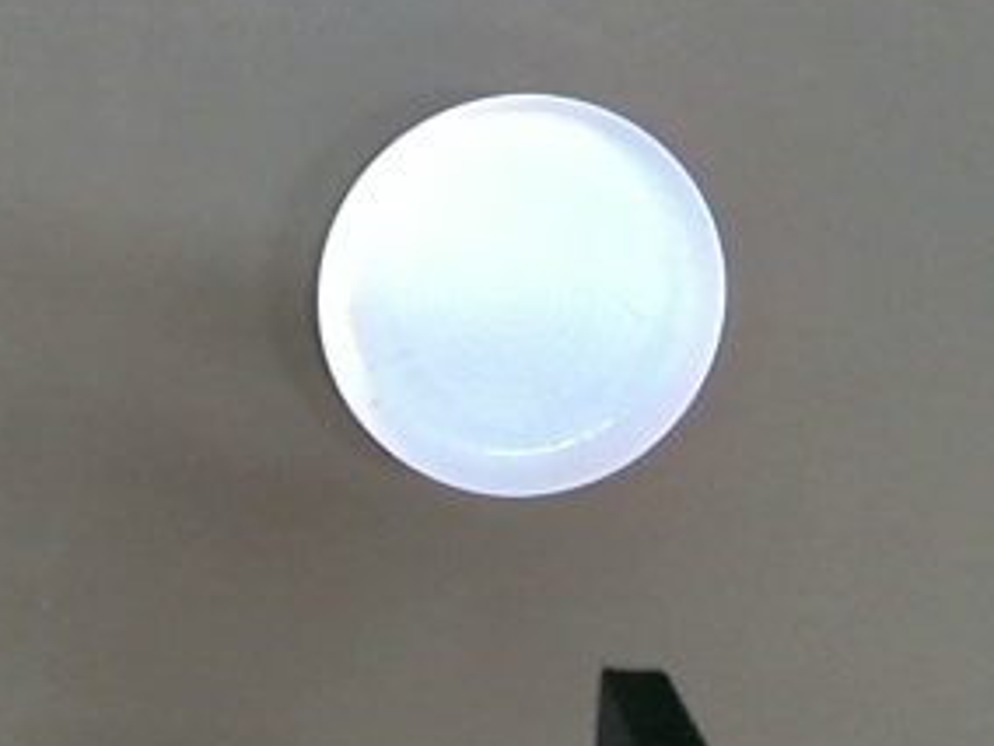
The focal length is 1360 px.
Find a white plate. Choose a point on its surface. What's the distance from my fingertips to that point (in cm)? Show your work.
Where the fingertips would meet: at (213, 702), depth ≈ 16.4 cm
White plate: at (523, 292), depth ≈ 62.2 cm
Ahead = object depth - fingertip depth = 62.2 - 16.4 = 45.8 cm
Right of the fingertips ≈ 11.2 cm
Down from the fingertips ≈ -2.1 cm
Distance = √(ahead² + right² + down²) = √(45.8² + 11.2² + (-2.1)²) = 47.2 cm
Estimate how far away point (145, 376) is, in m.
0.633
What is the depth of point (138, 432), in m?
0.636
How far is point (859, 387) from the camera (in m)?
0.638
